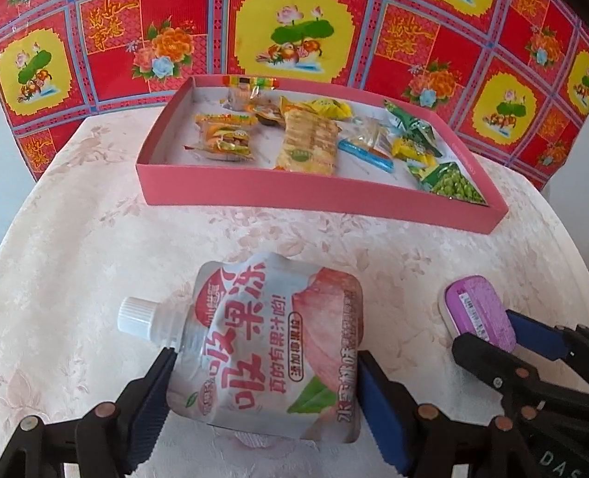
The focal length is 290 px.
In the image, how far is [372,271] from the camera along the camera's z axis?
16.1cm

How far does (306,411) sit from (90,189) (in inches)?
7.93

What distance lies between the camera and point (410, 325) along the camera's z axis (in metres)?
0.142

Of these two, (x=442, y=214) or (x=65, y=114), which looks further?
(x=65, y=114)

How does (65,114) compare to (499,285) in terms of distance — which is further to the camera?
(65,114)

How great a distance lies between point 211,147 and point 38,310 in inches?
5.92

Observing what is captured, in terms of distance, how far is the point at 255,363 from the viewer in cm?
8.9

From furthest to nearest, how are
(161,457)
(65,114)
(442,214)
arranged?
(65,114) → (442,214) → (161,457)

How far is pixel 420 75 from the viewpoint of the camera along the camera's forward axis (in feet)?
0.863

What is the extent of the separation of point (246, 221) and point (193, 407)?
112 mm

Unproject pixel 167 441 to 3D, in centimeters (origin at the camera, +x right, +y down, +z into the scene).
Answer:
(-5.1, 8.2, 8.6)

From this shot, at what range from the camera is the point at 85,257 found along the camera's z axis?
13.3 centimetres

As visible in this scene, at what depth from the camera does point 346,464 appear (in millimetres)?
92

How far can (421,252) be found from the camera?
0.179 metres

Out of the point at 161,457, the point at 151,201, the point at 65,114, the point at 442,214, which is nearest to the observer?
the point at 161,457

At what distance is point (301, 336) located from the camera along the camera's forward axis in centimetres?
9.9

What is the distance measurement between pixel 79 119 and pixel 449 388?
426 millimetres

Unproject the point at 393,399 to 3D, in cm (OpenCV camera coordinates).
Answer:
(3.3, 4.9, 7.6)

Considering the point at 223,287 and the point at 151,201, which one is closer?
the point at 223,287

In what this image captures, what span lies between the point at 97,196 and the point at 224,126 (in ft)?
0.347

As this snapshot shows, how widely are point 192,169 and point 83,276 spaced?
0.087 metres

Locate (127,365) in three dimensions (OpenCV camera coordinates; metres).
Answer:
(-0.075, 0.056, 0.102)

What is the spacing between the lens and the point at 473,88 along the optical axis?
10.49 inches
